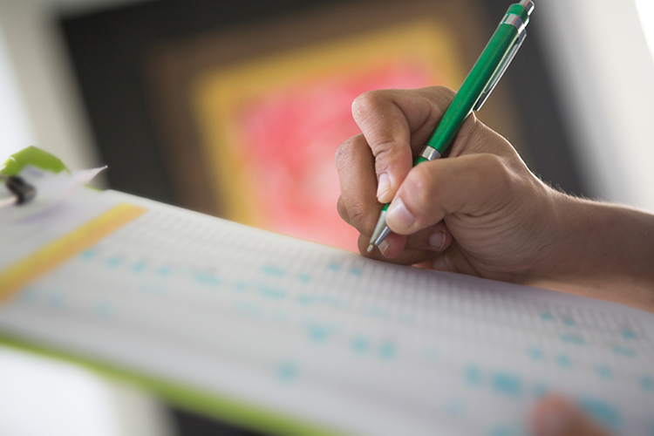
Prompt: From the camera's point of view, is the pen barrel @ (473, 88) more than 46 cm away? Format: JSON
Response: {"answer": false}

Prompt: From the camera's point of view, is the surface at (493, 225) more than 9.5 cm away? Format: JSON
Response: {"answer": true}

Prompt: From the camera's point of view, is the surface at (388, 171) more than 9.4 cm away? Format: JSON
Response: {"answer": true}

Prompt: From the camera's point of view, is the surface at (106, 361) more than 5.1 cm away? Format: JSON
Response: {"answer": true}

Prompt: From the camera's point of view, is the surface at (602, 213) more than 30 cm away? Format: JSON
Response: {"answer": false}

